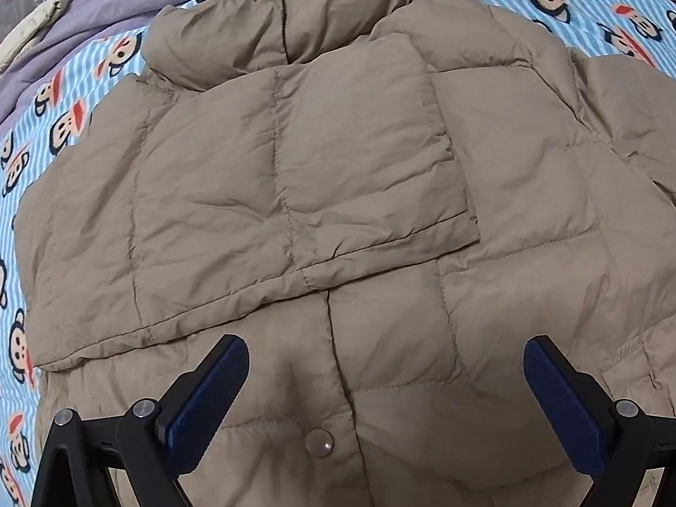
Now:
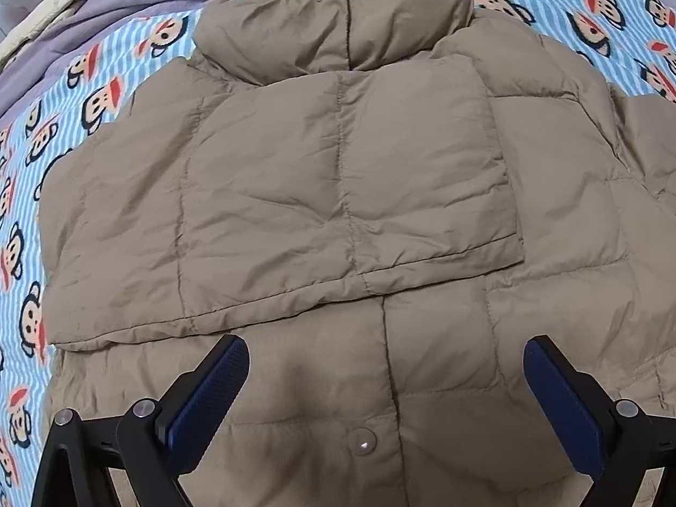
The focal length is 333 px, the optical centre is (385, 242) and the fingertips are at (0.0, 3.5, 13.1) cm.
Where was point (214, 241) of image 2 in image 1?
[163, 249]
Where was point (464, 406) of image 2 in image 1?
[424, 400]
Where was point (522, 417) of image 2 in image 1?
[490, 410]
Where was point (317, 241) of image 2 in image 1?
[256, 239]
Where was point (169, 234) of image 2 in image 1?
[124, 247]
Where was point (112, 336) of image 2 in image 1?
[83, 352]
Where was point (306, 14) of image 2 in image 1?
[242, 15]
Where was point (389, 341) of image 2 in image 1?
[336, 337]
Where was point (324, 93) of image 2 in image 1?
[261, 90]
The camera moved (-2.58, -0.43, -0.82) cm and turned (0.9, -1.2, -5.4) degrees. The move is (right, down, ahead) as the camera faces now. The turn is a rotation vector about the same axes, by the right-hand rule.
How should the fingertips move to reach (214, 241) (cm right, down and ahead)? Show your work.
Same point in image 1: (163, 249)
Lens distortion: too large to triangulate
Estimated depth: about 15.7 cm
Right of the camera: about -8.9 cm
Down from the camera: about 0.0 cm
Offset = (right, down, depth) - fingertips = (-8.9, 0.0, 15.7) - (0.0, 3.5, 13.1) = (-8.9, -3.5, 2.6) cm
Between the fingers? no
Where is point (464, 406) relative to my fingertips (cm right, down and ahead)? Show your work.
Same point in image 1: (424, 400)
Lens distortion: too large to triangulate
Estimated depth: about 14.8 cm
Right of the camera: about 3.9 cm
Down from the camera: about 8.1 cm
Offset = (right, down, depth) - fingertips = (3.9, 8.1, 14.8) - (0.0, 3.5, 13.1) = (3.9, 4.6, 1.7) cm
Between the fingers? no
